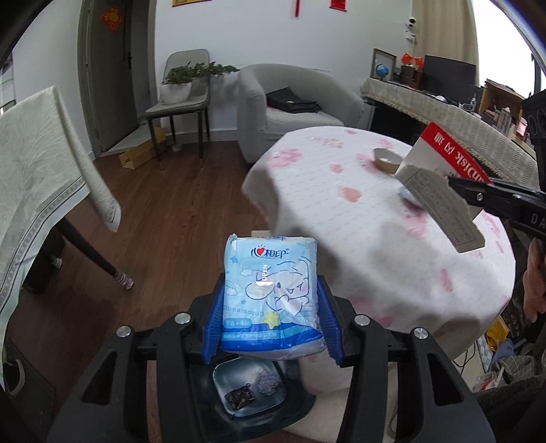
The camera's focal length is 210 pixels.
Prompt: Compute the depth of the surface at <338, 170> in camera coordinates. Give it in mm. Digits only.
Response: 275

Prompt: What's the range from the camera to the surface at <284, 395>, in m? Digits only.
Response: 0.435

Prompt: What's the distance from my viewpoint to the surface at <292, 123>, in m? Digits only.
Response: 1.011

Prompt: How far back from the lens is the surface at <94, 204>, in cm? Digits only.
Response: 39.5

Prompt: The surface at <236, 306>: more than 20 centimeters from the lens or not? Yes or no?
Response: no

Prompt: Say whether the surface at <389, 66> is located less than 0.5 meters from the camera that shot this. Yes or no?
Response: no

